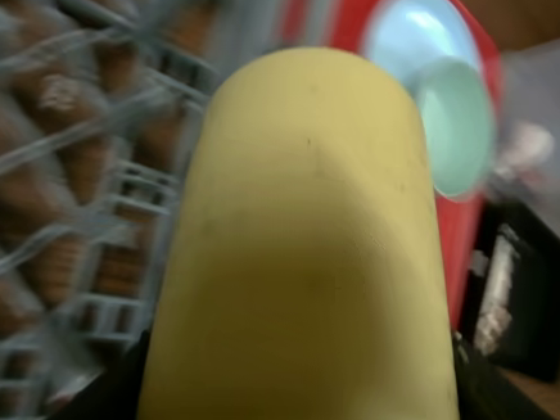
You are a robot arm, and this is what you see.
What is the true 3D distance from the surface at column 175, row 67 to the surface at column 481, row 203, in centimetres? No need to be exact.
Somewhere around 37 centimetres.
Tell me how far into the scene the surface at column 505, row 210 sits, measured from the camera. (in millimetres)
It's about 449 millimetres away.
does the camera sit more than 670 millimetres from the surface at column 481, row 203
No.
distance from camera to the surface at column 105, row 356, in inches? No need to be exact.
The depth is 3 inches.
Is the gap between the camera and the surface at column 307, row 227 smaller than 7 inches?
Yes.
